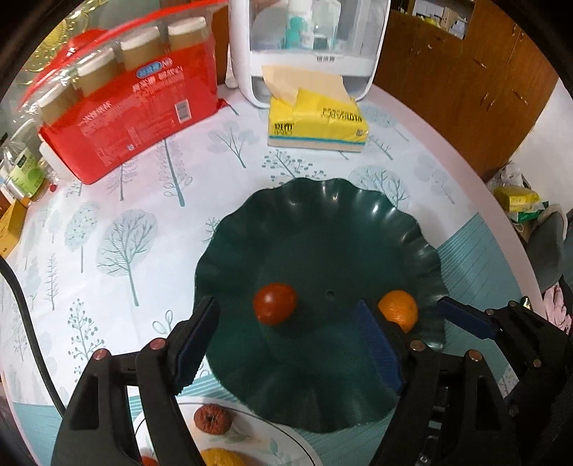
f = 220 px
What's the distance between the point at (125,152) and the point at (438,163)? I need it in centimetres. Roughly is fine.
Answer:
52 centimetres.
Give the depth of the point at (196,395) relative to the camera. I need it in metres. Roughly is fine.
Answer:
0.15 metres.
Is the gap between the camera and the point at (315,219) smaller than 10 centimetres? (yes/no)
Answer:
No.
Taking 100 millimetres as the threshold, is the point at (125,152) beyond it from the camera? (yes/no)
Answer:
Yes.
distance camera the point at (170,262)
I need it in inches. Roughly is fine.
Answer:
8 inches.
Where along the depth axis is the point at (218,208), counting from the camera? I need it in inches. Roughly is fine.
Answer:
9 inches.
